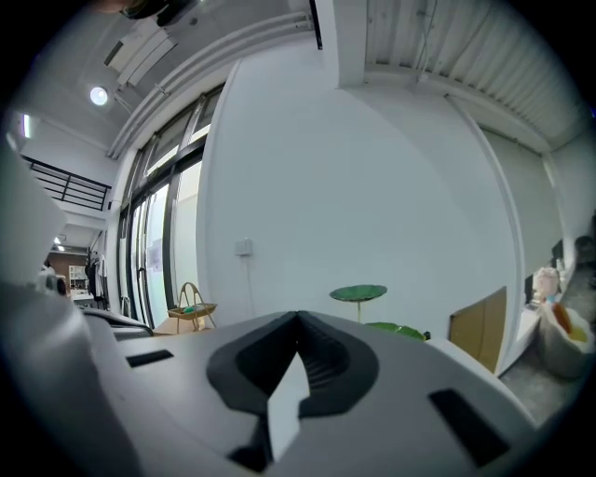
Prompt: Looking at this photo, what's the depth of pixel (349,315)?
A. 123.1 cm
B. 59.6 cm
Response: B

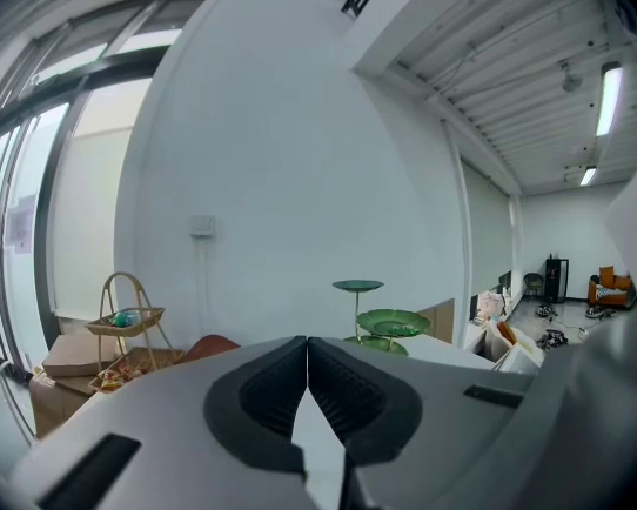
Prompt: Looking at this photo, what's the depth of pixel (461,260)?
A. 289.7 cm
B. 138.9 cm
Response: B

